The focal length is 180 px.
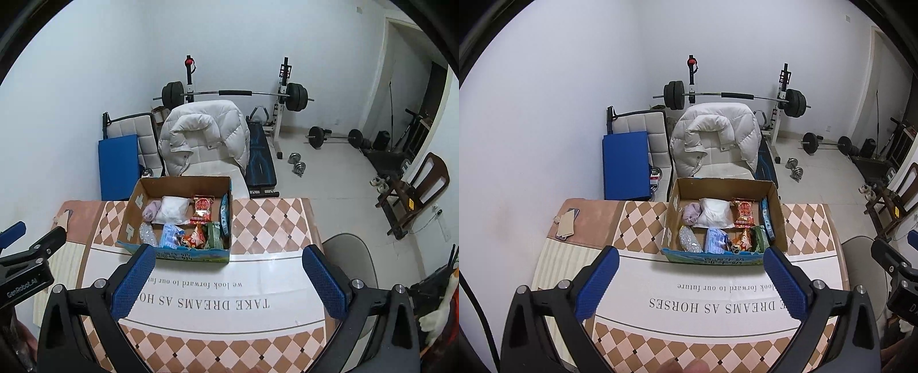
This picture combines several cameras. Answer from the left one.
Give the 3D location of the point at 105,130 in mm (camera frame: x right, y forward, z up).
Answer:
(-836, 927, 439)

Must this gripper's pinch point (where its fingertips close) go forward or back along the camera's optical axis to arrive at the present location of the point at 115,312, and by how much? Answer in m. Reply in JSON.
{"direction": "back", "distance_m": 0.074}

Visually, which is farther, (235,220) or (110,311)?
(235,220)

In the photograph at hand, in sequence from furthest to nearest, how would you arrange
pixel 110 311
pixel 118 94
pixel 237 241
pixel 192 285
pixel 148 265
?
pixel 118 94
pixel 237 241
pixel 192 285
pixel 148 265
pixel 110 311

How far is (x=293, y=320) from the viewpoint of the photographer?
1.225 feet

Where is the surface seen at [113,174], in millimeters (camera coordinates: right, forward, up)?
(-733, 950, 128)

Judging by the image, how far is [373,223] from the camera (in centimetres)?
129.6

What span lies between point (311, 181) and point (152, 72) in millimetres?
2070

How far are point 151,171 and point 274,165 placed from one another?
1.20 metres

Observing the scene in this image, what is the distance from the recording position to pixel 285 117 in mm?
2032

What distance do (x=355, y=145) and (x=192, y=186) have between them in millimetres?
2607

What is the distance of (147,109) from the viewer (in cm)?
154.9

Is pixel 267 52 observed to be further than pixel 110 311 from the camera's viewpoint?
Yes

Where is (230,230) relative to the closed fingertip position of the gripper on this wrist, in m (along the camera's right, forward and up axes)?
(0.005, 0.319, -0.053)

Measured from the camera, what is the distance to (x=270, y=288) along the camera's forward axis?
17.36 inches

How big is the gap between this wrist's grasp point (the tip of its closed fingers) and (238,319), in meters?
0.39

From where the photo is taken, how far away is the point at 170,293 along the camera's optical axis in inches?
16.83

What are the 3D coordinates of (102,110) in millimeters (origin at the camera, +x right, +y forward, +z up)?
(-851, 866, 569)

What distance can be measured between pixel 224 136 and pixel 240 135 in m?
0.10

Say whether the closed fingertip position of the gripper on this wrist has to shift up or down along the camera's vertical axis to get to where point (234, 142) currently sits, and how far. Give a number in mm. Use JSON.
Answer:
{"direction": "up", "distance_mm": 362}

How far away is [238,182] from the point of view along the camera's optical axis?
1083mm

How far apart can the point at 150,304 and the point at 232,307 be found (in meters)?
0.24

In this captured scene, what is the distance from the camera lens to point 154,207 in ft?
1.82

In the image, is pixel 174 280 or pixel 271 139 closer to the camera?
pixel 174 280

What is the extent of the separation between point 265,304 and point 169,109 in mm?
1760

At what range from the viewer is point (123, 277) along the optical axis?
71 millimetres

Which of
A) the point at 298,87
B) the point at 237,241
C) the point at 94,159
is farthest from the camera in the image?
the point at 298,87
